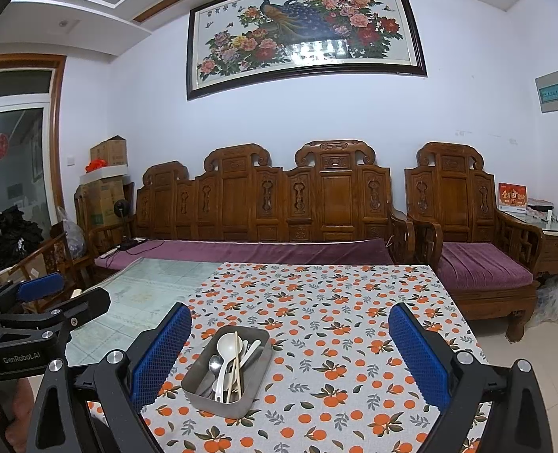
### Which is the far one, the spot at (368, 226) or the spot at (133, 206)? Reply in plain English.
Of the spot at (368, 226) and the spot at (133, 206), the more distant from the viewpoint is the spot at (133, 206).

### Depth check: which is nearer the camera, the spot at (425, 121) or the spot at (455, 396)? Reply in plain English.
Of the spot at (425, 121) and the spot at (455, 396), the lower depth value goes to the spot at (455, 396).

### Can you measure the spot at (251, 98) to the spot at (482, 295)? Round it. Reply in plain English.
The spot at (251, 98) and the spot at (482, 295) are 1.9 m apart.

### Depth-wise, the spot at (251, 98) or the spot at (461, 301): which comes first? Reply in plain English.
Comparing how far the spot at (251, 98) and the spot at (461, 301) are from the camera, the nearer is the spot at (461, 301).

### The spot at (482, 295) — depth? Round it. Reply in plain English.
From the lens, the spot at (482, 295) is about 0.8 m away.

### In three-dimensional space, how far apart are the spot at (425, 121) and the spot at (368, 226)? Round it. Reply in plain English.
The spot at (425, 121) and the spot at (368, 226) are 0.8 m apart.

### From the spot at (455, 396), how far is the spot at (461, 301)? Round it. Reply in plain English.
Going straight from the spot at (455, 396) to the spot at (461, 301) covers 1.1 m.

